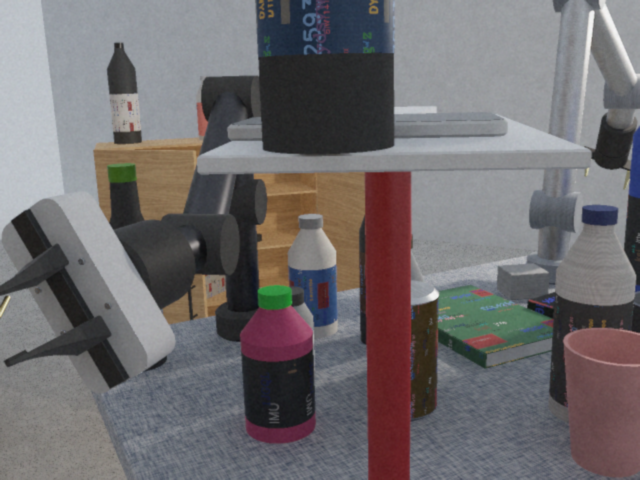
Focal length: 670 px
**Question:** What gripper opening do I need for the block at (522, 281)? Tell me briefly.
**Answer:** The estimated width of the block at (522, 281) is 5.2 centimeters.

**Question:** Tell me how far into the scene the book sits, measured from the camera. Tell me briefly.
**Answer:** The camera depth at the book is 80.9 centimeters.

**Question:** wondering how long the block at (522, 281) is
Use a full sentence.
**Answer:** The physical length of the block at (522, 281) comes to roughly 7.3 centimeters.

